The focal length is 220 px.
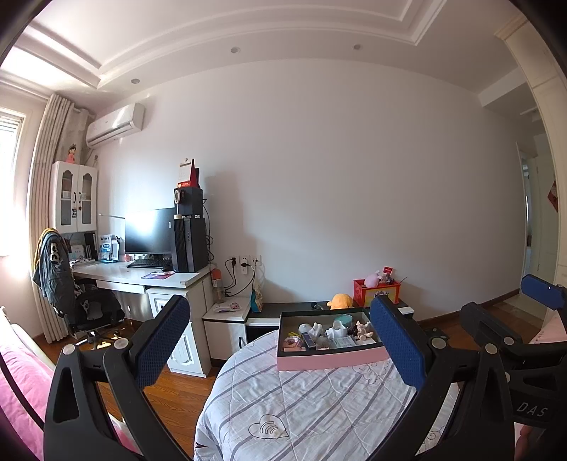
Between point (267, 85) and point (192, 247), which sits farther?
point (267, 85)

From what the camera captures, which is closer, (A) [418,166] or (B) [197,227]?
(B) [197,227]

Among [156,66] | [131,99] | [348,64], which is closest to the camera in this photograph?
[156,66]

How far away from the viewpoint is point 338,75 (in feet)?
5.27

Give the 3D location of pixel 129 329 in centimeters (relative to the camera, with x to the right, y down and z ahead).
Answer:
(-159.7, 102.9, 176.4)

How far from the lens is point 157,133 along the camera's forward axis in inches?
67.57

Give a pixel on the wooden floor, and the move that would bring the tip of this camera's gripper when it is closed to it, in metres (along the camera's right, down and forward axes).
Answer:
(170, 394), offset (-0.698, 1.005, 0.866)

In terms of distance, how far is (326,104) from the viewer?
1.63 m

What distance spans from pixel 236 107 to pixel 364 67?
4.398ft

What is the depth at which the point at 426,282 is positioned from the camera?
1633 mm

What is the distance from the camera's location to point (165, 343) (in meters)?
0.07

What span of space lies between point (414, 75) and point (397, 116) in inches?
28.43

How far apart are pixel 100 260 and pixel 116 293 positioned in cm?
40.8

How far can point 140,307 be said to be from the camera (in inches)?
72.25

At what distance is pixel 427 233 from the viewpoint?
63.75 inches

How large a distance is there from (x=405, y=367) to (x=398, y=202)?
6.096 ft

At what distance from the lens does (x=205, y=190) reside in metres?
1.70

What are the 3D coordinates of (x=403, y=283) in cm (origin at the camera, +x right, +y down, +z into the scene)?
(109.4, 43.7, 164.5)
